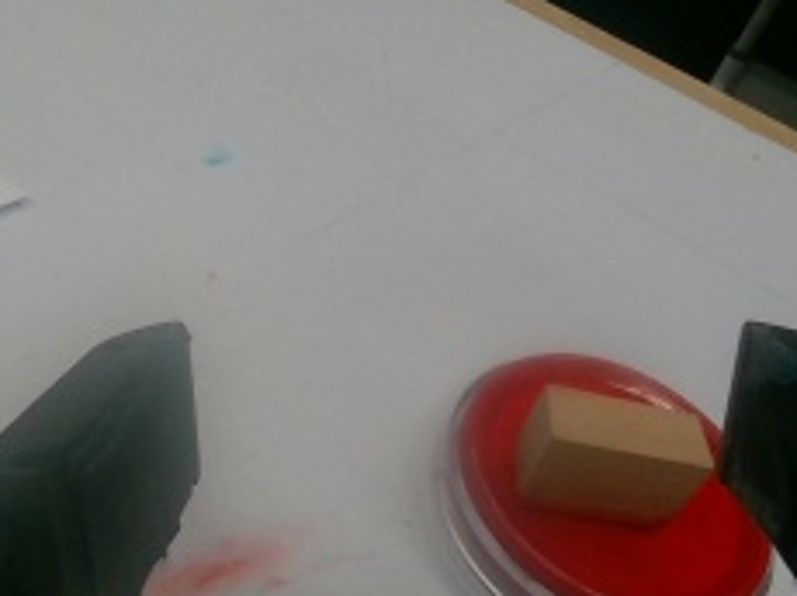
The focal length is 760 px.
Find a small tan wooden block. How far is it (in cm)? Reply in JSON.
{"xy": [611, 452], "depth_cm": 14.9}
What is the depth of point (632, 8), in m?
1.644
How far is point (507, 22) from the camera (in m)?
0.417
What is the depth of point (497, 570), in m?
0.156
